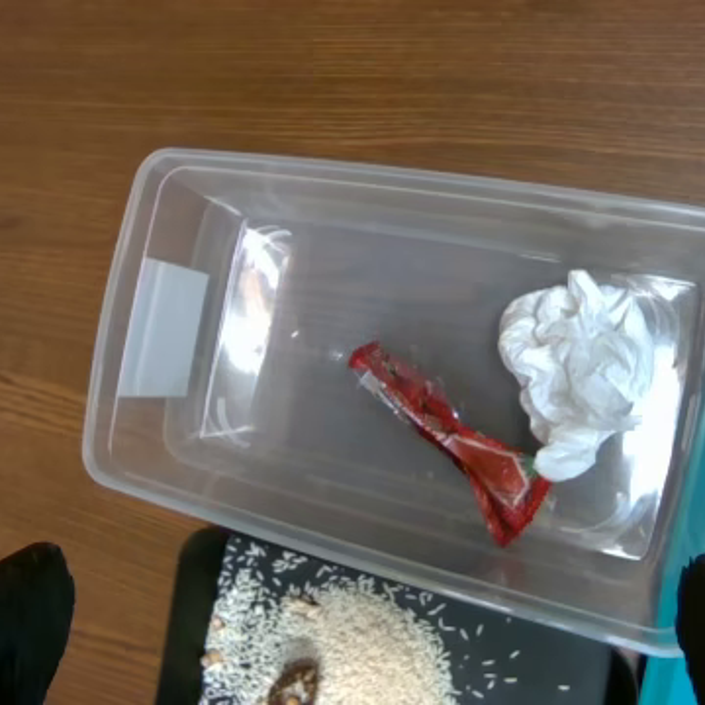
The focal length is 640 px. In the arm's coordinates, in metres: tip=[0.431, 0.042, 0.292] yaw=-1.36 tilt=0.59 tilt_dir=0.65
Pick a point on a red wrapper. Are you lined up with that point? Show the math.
Red wrapper: pixel (508, 488)
Going straight down, the gripper lands at: (508, 449)
Offset right in the picture ~ 0.000 m
Offset up in the picture ~ -0.021 m
Picture right, in the arm's axes = (cos(yaw), sin(yaw)) = (cos(-1.36), sin(-1.36)) = (0.209, -0.978)
Picture up, in the arm's axes = (-sin(yaw), cos(yaw)) = (0.978, 0.209)
Move = offset right * picture right + offset up * picture up = 0.000 * (0.209, -0.978) + (-0.021) * (0.978, 0.209) = (-0.021, -0.004) m
Target = tip + move = (0.431, 0.042) + (-0.021, -0.004) = (0.410, 0.038) m
Length of the move = sqrt((-0.021)**2 + (-0.004)**2) = 0.021 m
Lined up (within 0.02 m)? 0.021 >= 0.02, so no
